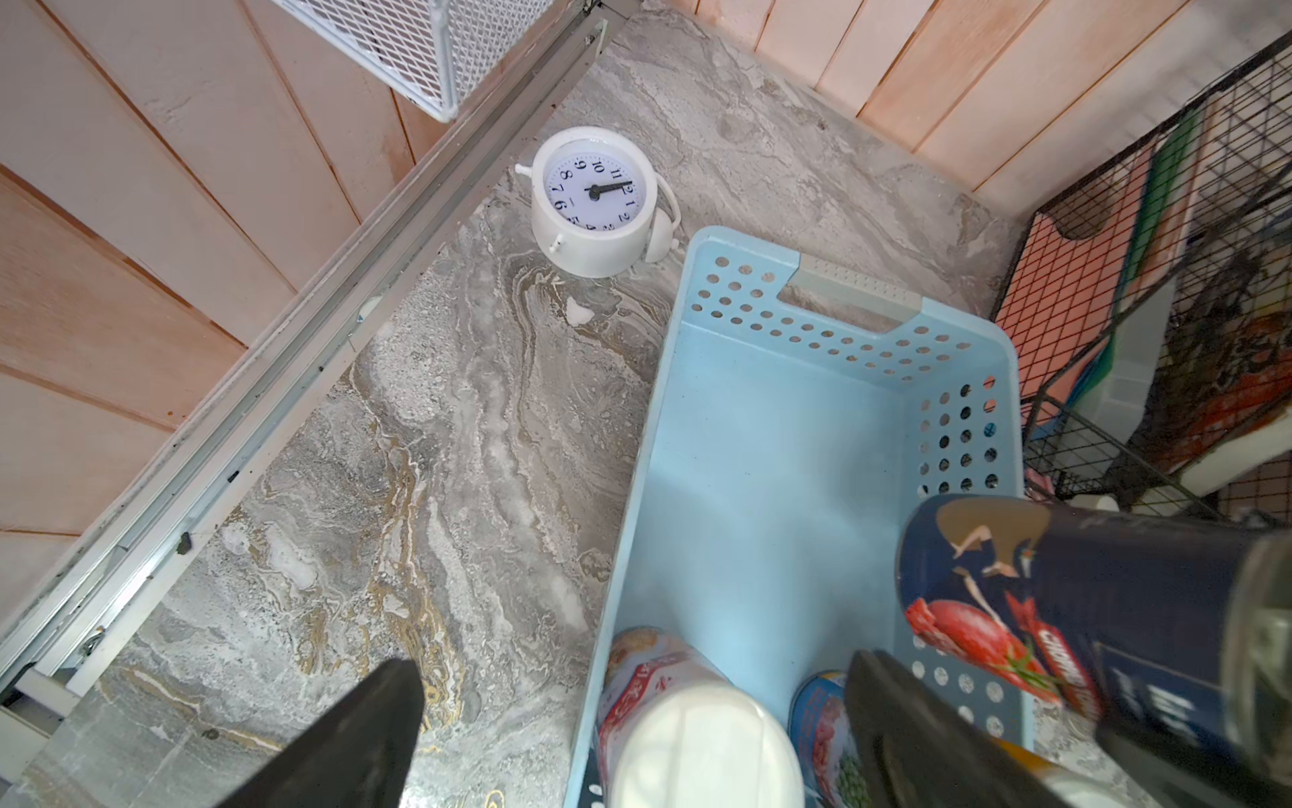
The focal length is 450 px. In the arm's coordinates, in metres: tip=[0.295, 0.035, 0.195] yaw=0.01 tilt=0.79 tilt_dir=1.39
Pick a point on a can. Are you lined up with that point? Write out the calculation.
Can: pixel (1128, 613)
Where the gripper would land, going straight down: (577, 603)
Error right in the picture ~ 0.147 m
Error up in the picture ~ 0.007 m (measured parallel to the ground, though from here the point appears below the landing spot)
Picture right, in the arm's axes = (cos(yaw), sin(yaw)) = (cos(0.01), sin(0.01)) = (1.000, 0.010)
Picture up, in the arm's axes = (-sin(yaw), cos(yaw)) = (-0.010, 1.000)
Move = error right * picture right + error up * picture up = 0.147 * (1.000, 0.010) + 0.007 * (-0.010, 1.000) = (0.147, 0.008) m
Goal = tip + move = (0.295, 0.035) + (0.147, 0.008) = (0.442, 0.043) m
Length of the move = sqrt(0.147**2 + 0.008**2) = 0.147 m
Lined up (within 0.02 m)? 0.147 >= 0.02, so no
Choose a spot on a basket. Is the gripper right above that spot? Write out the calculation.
Basket: pixel (814, 422)
Where the gripper would land, going straight down: (577, 603)
Error right in the picture ~ 0.167 m
Error up in the picture ~ 0.110 m
Picture right, in the arm's axes = (cos(yaw), sin(yaw)) = (cos(0.01), sin(0.01)) = (1.000, 0.010)
Picture up, in the arm's axes = (-sin(yaw), cos(yaw)) = (-0.010, 1.000)
Move = error right * picture right + error up * picture up = 0.167 * (1.000, 0.010) + 0.110 * (-0.010, 1.000) = (0.166, 0.112) m
Goal = tip + move = (0.295, 0.035) + (0.166, 0.112) = (0.461, 0.147) m
Length of the move = sqrt(0.166**2 + 0.112**2) = 0.200 m
Lined up (within 0.02 m)? 0.200 >= 0.02, so no
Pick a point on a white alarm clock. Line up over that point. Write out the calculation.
White alarm clock: pixel (599, 223)
Where the gripper would land, going straight down: (577, 603)
Error right in the picture ~ 0.006 m
Error up in the picture ~ 0.226 m
Picture right, in the arm's axes = (cos(yaw), sin(yaw)) = (cos(0.01), sin(0.01)) = (1.000, 0.010)
Picture up, in the arm's axes = (-sin(yaw), cos(yaw)) = (-0.010, 1.000)
Move = error right * picture right + error up * picture up = 0.006 * (1.000, 0.010) + 0.226 * (-0.010, 1.000) = (0.004, 0.226) m
Goal = tip + move = (0.295, 0.035) + (0.004, 0.226) = (0.299, 0.261) m
Length of the move = sqrt(0.004**2 + 0.226**2) = 0.226 m
Lined up to begin with (within 0.02 m)? 0.226 >= 0.02, so no
